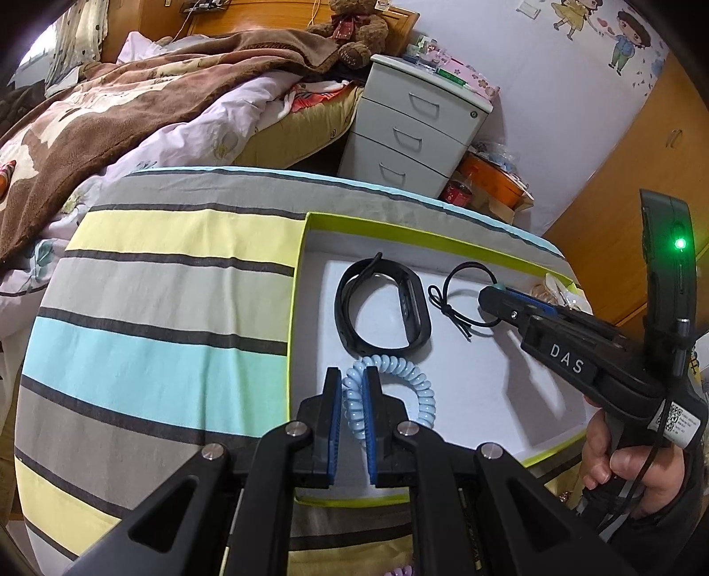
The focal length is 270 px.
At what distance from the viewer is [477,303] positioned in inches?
7.74

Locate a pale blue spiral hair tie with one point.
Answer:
(401, 390)

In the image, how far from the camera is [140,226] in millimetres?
151

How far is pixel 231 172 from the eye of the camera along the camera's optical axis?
203 mm

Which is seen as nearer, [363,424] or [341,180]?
[363,424]

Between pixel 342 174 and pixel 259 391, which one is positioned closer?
pixel 259 391

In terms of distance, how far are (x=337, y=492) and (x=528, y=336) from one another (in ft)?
0.373

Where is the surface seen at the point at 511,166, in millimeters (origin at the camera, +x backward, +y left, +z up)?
(-957, -725, 624)

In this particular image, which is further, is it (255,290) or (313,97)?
(313,97)

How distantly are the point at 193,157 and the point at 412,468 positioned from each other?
454 millimetres

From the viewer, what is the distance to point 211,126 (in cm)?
33.8

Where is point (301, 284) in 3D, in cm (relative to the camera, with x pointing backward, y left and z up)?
(-16.0, 2.9, 1.2)

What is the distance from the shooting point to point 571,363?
8.5 cm

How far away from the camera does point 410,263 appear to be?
0.190m

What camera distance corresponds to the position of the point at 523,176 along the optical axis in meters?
1.011

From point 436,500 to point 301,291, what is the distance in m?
0.131

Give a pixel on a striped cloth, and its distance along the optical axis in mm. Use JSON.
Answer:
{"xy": [169, 284], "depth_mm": 137}

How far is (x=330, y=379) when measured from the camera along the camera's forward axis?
106 millimetres

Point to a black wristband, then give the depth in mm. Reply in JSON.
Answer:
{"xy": [383, 310], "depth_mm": 168}

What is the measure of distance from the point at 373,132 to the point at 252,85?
473 mm
